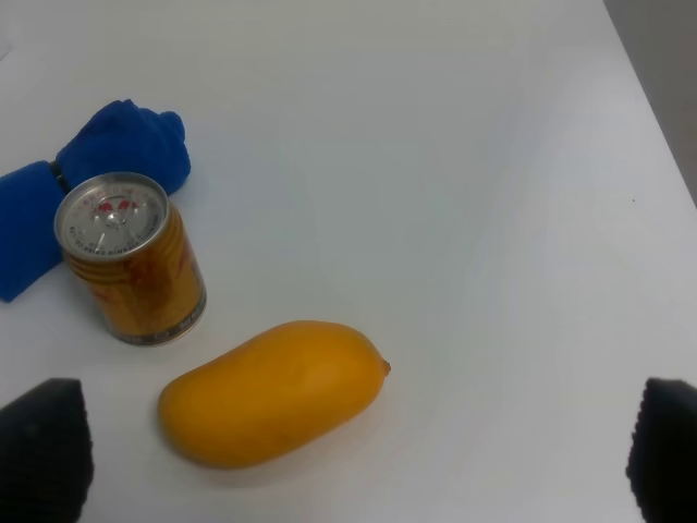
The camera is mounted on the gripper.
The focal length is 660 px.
Along where the gripper points, the separation between its tips and the mango is 7.8in.
To bring the tool in line with the can, nudge it left.
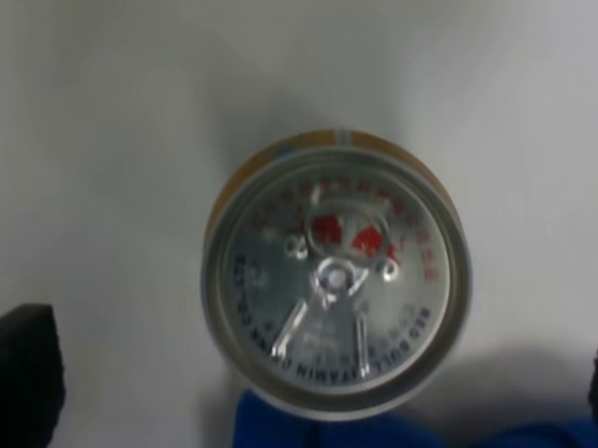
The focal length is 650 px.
Along where the gripper points, the separation between its tips and the can is 0.9in.
